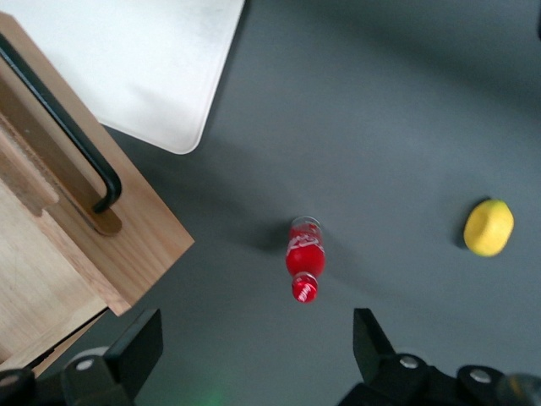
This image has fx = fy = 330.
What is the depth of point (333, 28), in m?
0.455
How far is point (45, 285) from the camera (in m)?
0.358
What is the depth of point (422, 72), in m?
0.461
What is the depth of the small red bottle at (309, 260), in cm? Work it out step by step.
True size ≈ 5.2 cm
Edge pixels: (285, 260), (325, 260)
Apparent size = 325 − 285 = 40 px
Depth = focal length × true size / apparent size = 330 × 5.2 / 40 = 42.9 cm
